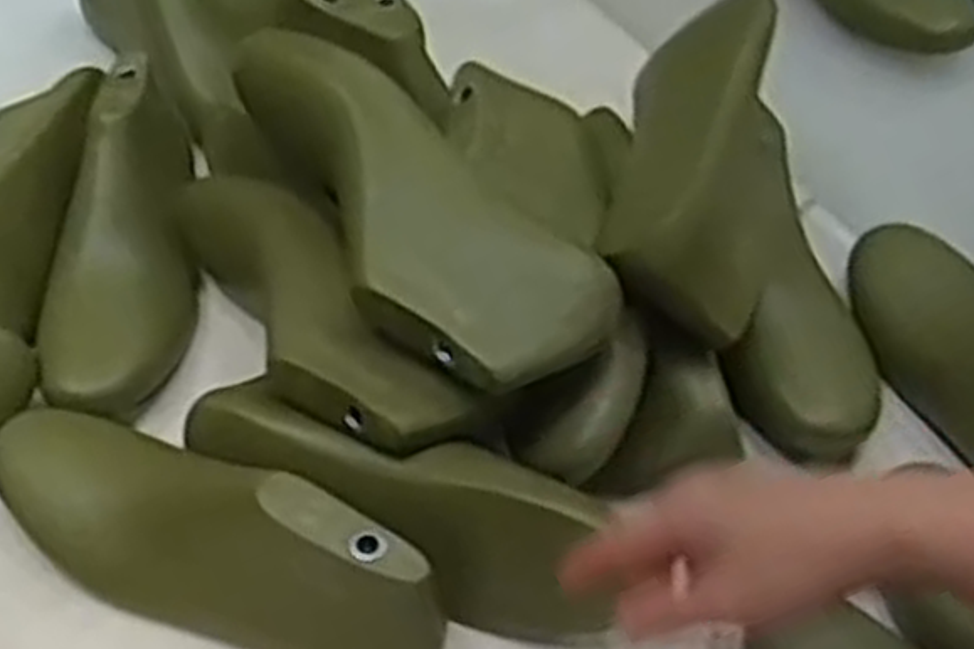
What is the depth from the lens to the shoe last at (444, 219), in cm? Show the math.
Edge pixels: (235, 50), (592, 356)
Physical span across the line of sight ≈ 23.2 cm
Span in the image = √((592 - 235)² + (356 - 50)²) = 470 px
Focal length ≈ 1300 px
Depth = focal length × physical span / span in the image = 1300 × 23.2 / 470 = 64.2 cm
